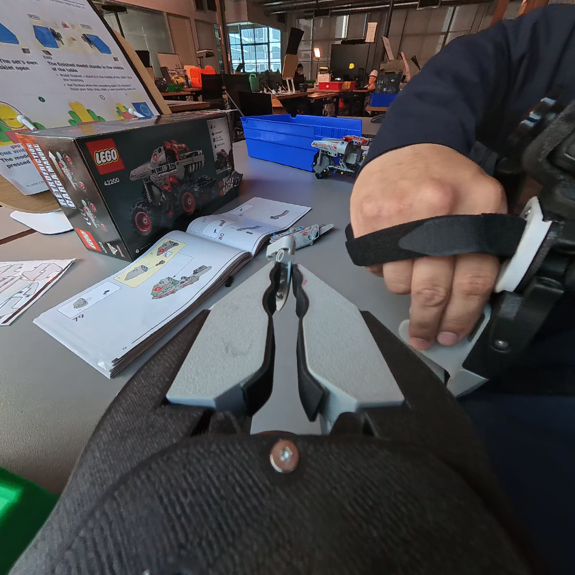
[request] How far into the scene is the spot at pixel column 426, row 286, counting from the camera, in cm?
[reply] 14.3cm
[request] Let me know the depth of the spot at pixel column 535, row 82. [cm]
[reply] 21.9cm
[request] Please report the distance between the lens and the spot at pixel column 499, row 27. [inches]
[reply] 8.7in
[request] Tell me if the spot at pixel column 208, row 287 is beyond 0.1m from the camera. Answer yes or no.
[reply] Yes
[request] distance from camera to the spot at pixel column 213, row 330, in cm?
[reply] 8.6cm
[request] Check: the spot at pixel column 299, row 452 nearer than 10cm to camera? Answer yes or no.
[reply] Yes
